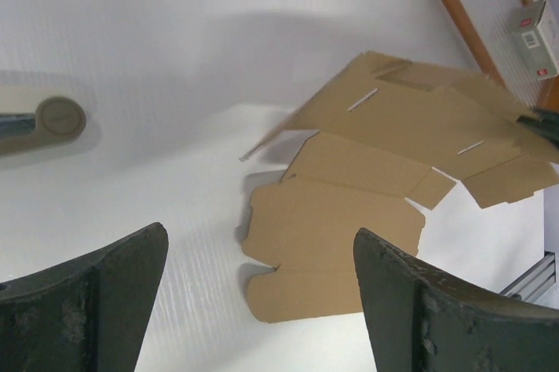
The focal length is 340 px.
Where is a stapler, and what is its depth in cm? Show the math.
Position in the image: (23, 118)
Opposite edges: (13, 85), (13, 153)
Apparent size = 153 - 85 = 68 px
True size ~ 3.8 cm
Depth = focal length * true size / apparent size = 340 * 3.8 / 68 = 19.0 cm
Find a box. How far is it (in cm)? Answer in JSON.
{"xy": [414, 121], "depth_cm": 29.4}
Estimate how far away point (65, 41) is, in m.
0.218
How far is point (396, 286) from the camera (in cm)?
9.7
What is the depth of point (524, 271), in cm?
65.2
